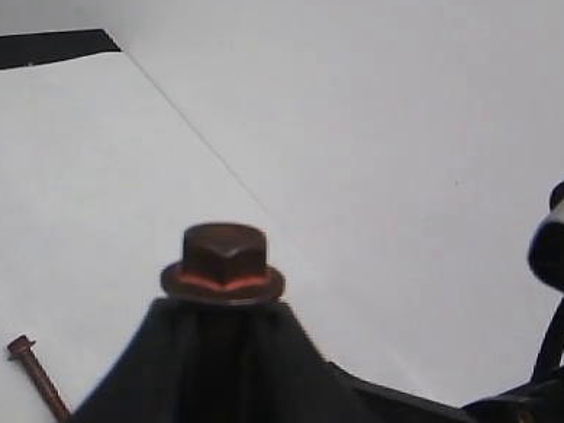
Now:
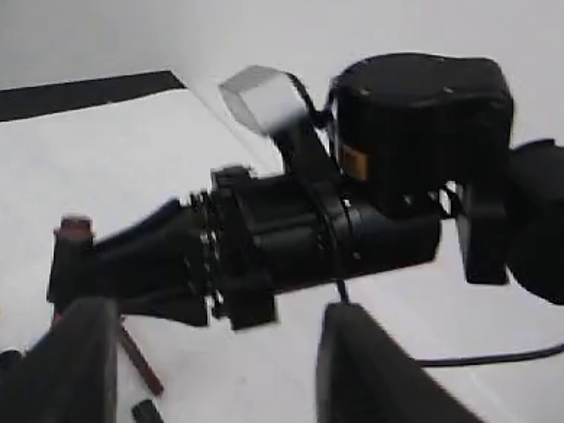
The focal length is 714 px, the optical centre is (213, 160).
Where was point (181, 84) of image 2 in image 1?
[116, 46]
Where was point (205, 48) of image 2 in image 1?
[145, 8]
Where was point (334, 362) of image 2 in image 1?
on the gripper
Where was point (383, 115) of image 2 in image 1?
moved
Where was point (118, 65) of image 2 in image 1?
[41, 20]
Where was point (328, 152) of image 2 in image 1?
moved
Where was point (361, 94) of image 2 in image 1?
moved
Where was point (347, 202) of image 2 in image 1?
moved
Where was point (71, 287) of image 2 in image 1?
moved
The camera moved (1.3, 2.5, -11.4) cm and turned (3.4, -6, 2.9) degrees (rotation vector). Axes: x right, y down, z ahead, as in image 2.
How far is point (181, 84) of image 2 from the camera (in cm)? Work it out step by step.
Match in image 1: (116, 46)
Lens distortion: small
Corrected for the turn = (116, 46) rotated by (-3.4, 6, -2.9) degrees = (187, 93)
Shift in y = 93 - 84 = 9 px, too small to triangulate
Depth by eye ≈ 97.3 cm
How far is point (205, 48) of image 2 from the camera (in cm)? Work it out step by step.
Match in image 1: (145, 8)
Lens distortion: small
Corrected for the turn = (145, 8) rotated by (-3.4, 6, -2.9) degrees = (214, 54)
Shift in x = 214 - 205 = 9 px, too small to triangulate
Depth by eye ≈ 94.0 cm
